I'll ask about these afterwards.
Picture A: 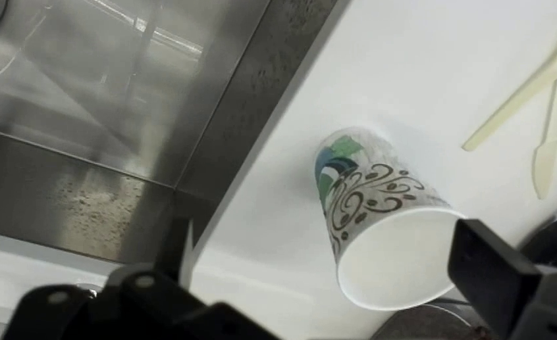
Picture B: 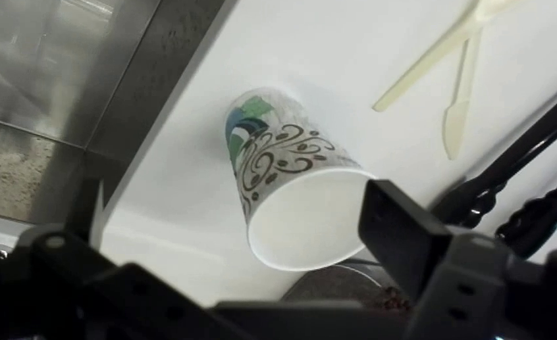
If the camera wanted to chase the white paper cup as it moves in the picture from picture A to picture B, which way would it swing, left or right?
left
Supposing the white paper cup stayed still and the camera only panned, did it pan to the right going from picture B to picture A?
no
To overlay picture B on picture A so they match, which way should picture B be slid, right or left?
right
